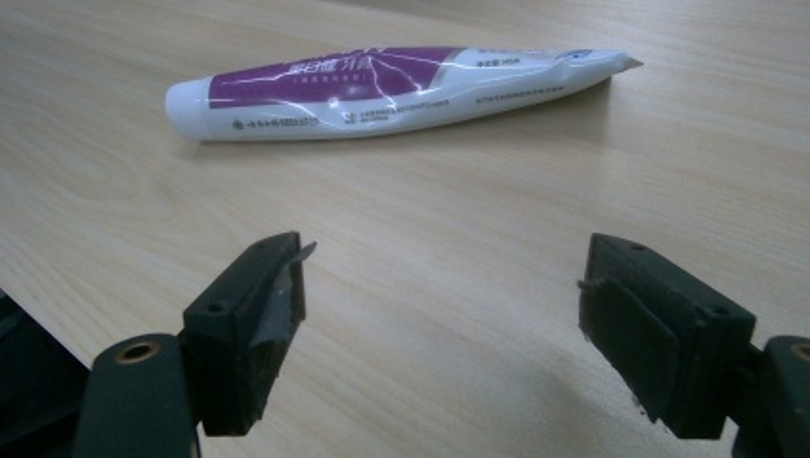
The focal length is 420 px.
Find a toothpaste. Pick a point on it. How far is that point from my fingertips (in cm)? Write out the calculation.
Where the fingertips would meet: pixel (437, 253), depth ~ 11.2 cm
Toothpaste: pixel (383, 88), depth ~ 17.5 cm
Forward = object depth - fingertip depth = 17.5 - 11.2 = 6.3 cm
Right of the fingertips ~ -1.8 cm
Down from the fingertips ~ -6.6 cm
Distance = sqrt(forward**2 + right**2 + down**2) = sqrt(6.3**2 + (-1.8)**2 + (-6.6)**2) = 9.3 cm
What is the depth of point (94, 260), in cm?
18.1
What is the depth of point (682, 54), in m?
0.19
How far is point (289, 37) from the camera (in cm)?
25.1
